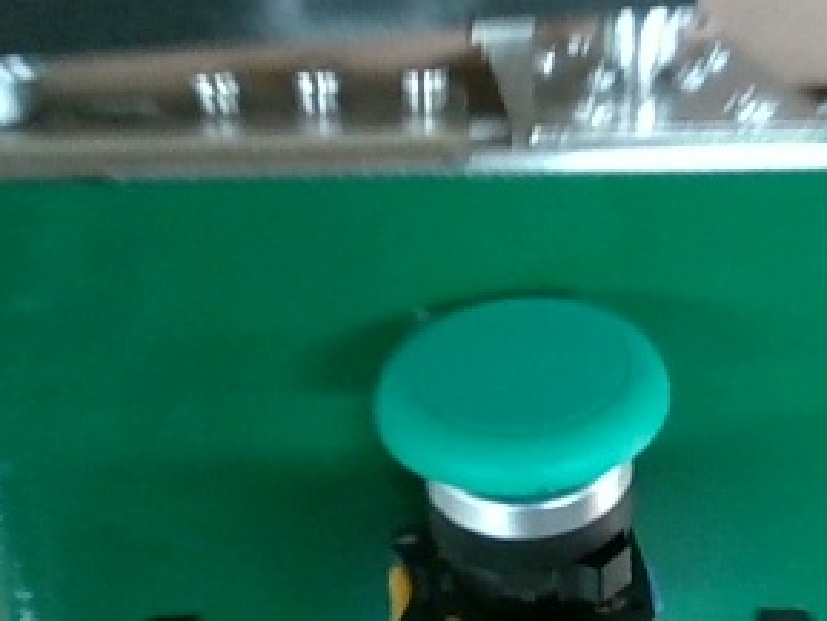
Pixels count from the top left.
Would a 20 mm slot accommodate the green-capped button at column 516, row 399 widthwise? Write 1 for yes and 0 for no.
0
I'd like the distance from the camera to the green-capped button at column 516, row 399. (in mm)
about 153 mm
